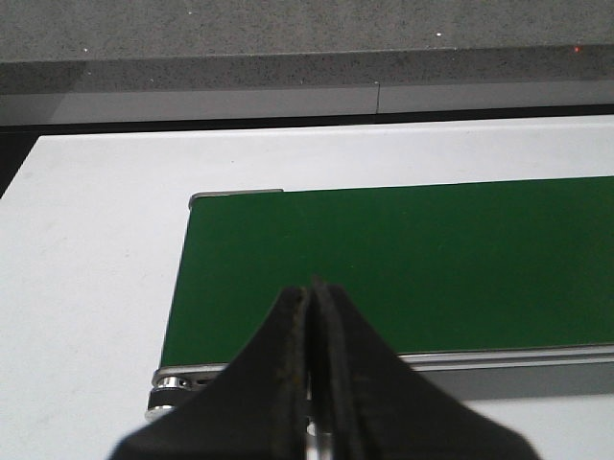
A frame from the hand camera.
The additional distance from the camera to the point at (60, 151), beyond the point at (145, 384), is 0.201m.
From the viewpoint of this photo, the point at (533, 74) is 0.526m away.
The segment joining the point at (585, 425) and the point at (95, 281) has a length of 0.402m.
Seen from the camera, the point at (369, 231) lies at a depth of 0.365m.
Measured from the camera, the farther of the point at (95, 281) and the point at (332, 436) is the point at (95, 281).
